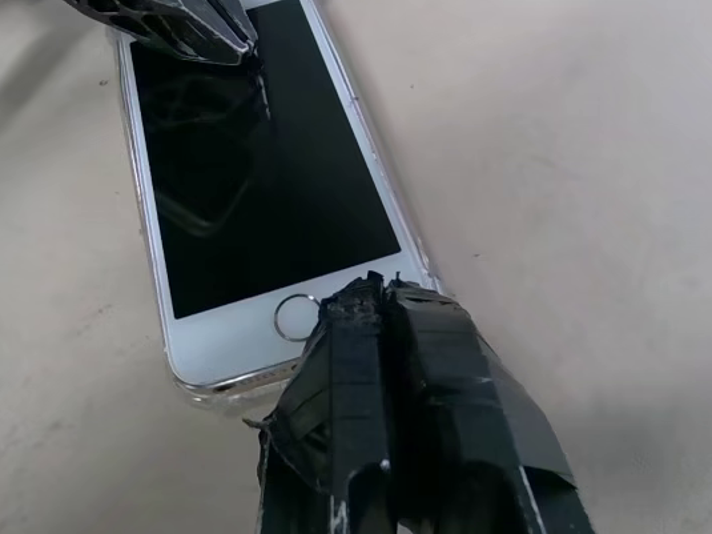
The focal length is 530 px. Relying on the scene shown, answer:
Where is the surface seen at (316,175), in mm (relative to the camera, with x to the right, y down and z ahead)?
(-9, -22, 123)

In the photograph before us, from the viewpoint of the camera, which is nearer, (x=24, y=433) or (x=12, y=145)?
(x=24, y=433)

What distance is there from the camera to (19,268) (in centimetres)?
12.0

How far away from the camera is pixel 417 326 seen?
7.4cm

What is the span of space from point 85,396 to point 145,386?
1.3cm

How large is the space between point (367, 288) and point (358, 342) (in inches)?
0.96

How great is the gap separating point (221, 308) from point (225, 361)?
1.2 centimetres

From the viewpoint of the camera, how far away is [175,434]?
0.103 meters

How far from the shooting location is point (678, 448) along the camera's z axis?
0.333ft

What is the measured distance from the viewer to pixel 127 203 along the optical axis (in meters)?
0.125

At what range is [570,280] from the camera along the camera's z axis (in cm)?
11.5

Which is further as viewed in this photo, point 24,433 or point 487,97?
point 487,97

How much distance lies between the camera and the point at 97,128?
0.132 metres

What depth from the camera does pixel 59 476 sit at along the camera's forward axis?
0.335ft

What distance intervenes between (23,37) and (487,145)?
0.433 ft

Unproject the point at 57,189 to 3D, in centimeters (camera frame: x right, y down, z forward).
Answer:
(-7.5, -1.9, 12.7)

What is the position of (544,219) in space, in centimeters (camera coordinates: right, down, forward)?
(4.3, -1.1, 12.1)

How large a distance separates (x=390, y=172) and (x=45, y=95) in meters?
0.096

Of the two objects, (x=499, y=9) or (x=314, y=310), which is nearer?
(x=314, y=310)

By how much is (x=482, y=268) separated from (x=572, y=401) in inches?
1.26

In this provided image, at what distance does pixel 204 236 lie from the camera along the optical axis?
117 mm
